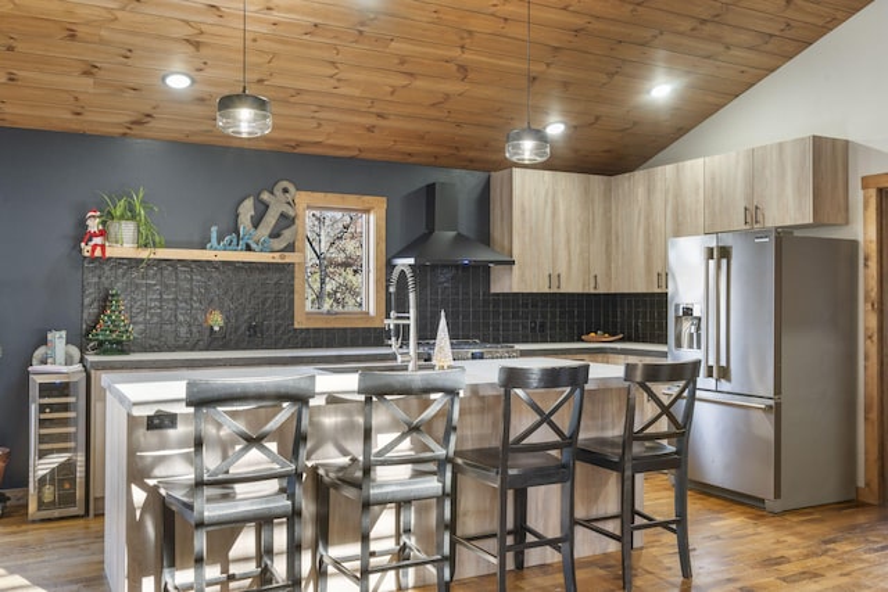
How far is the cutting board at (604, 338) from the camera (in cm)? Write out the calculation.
Edge pixels: (580, 337), (622, 338)
Actual size: about 36.7 cm
Apparent size = sqrt((622 - 580)^2 + (338 - 337)^2) = 42 px
Focal length: about 770 px
Depth = focal length * actual size / apparent size = 770 * 36.7 / 42 = 672.8 cm
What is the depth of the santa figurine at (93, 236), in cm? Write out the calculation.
Edge pixels: (93, 209), (93, 258)
Actual size: about 31.0 cm
Apparent size = 258 - 209 = 49 px
Depth = focal length * actual size / apparent size = 770 * 31.0 / 49 = 487.1 cm
